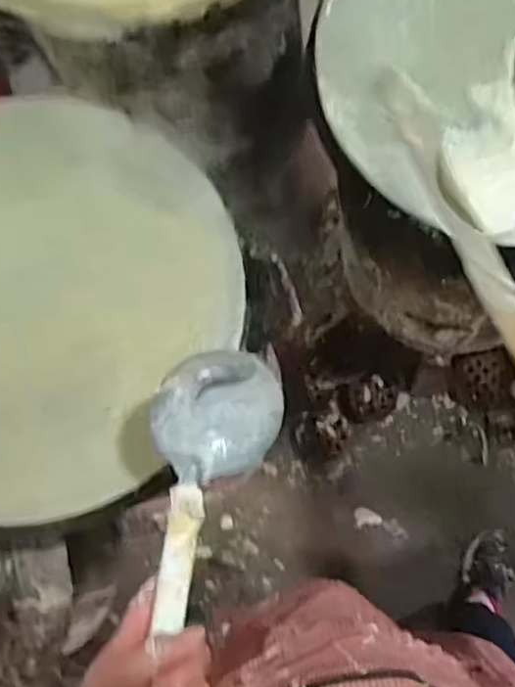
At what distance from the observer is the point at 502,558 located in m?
1.232

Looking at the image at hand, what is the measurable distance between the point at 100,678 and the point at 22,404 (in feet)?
1.060

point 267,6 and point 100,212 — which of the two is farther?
point 267,6

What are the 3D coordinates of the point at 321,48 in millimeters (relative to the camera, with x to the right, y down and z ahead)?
(68, -288, 688)

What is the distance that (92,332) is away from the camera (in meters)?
0.668

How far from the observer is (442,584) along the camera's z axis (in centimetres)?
125.3

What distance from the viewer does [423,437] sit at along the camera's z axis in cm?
134.4

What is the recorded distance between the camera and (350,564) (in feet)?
4.272

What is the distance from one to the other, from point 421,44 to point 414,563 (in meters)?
0.966

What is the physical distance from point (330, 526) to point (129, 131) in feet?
2.953

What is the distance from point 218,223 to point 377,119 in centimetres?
18.4

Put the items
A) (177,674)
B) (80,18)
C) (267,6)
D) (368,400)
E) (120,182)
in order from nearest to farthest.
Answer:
(177,674)
(120,182)
(80,18)
(267,6)
(368,400)

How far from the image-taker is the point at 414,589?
126.6 cm

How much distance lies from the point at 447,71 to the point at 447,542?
924mm

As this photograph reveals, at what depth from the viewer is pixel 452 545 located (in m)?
1.266

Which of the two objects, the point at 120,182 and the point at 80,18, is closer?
the point at 120,182

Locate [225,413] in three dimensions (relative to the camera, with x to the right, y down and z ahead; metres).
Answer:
(-0.022, 0.055, 0.515)

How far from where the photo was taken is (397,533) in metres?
1.294

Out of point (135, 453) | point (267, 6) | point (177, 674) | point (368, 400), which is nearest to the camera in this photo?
point (177, 674)

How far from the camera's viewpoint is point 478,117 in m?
0.641

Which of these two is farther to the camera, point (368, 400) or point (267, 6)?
point (368, 400)

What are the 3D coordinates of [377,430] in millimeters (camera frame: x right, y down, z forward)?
(252, 182, 1362)

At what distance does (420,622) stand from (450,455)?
13.09 inches
